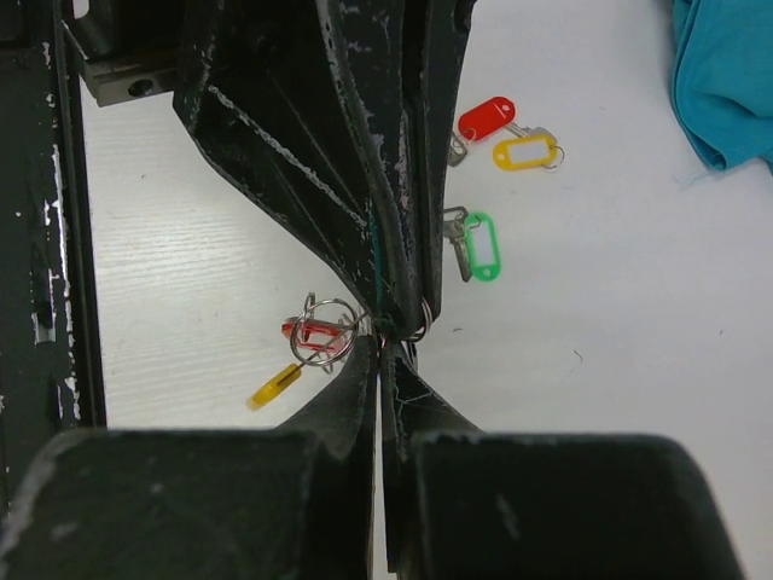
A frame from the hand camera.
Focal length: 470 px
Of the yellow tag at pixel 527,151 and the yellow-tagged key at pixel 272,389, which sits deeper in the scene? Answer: The yellow tag, I'd say.
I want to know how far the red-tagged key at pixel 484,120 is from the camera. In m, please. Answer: 0.336 metres.
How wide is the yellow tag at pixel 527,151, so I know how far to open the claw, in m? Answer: Probably around 0.022 metres.
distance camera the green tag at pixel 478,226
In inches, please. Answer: I'd estimate 12.9 inches.
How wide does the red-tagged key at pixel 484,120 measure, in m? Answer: roughly 0.022 metres
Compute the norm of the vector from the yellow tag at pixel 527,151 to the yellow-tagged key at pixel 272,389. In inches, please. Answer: Straight line: 9.5 inches.
